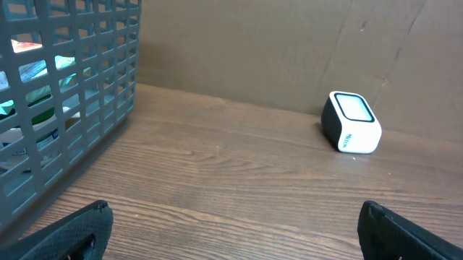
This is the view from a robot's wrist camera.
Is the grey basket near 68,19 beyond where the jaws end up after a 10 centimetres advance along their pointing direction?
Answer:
Yes.
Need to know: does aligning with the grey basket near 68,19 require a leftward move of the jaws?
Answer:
Yes.
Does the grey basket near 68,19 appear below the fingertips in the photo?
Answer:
No.
